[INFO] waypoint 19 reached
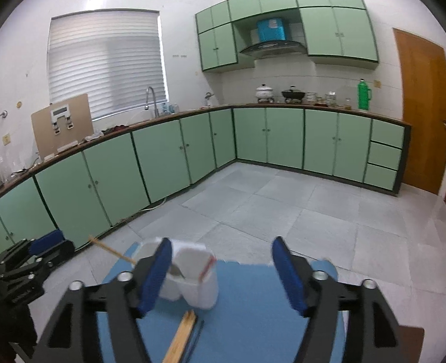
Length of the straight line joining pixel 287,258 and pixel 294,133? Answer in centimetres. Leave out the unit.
199
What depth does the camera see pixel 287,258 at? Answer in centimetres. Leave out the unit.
9
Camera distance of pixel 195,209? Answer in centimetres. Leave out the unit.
154
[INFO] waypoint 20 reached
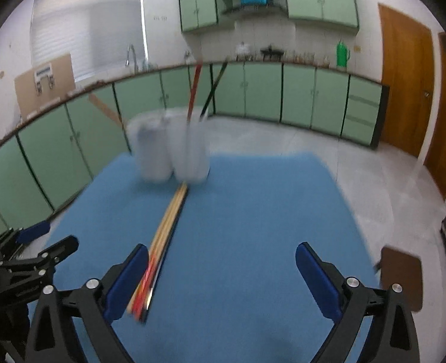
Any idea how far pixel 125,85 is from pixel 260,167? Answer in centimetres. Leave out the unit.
144
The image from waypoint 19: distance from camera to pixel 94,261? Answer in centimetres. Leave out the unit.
101
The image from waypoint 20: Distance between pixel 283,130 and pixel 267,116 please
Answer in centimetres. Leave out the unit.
31
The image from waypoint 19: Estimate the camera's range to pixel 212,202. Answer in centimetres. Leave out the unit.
161
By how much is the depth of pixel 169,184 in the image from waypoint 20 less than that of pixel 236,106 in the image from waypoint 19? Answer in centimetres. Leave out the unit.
183
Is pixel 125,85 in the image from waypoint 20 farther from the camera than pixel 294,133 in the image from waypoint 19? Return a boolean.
false
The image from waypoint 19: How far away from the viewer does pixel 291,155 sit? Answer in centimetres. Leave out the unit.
198
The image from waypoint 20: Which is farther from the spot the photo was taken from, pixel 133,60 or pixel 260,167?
pixel 133,60
